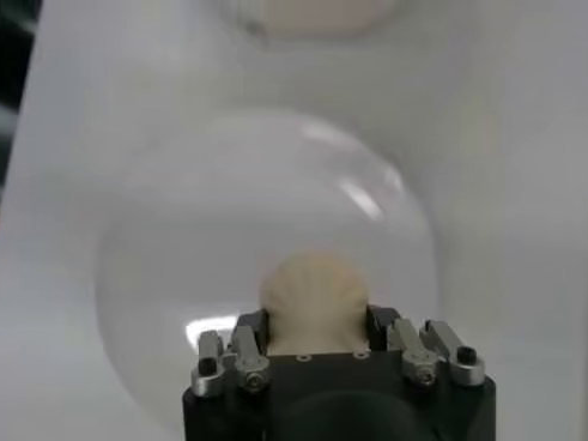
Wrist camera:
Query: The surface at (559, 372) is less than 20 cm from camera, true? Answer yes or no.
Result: no
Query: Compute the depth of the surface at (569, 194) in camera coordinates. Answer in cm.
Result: It's about 41.2 cm away.
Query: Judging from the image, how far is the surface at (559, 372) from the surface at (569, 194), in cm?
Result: Looks like 18.4 cm.
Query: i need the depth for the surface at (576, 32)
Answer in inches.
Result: Close to 17.0 in.
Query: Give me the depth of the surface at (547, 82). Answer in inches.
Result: Somewhere near 16.7 in.
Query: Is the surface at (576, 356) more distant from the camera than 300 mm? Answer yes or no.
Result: yes
